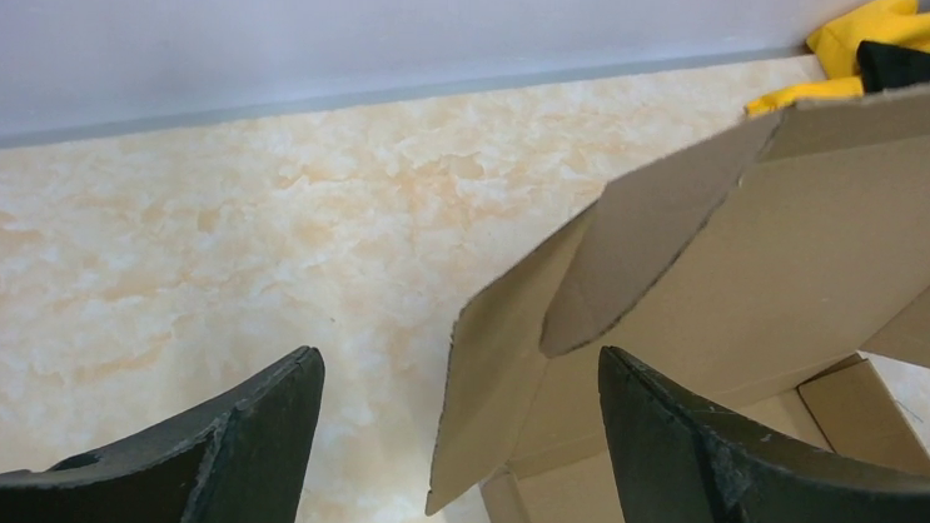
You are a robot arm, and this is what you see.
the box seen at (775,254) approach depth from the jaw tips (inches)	3
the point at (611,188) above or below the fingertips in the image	above
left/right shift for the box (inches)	5 right
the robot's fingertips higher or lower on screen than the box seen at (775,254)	lower
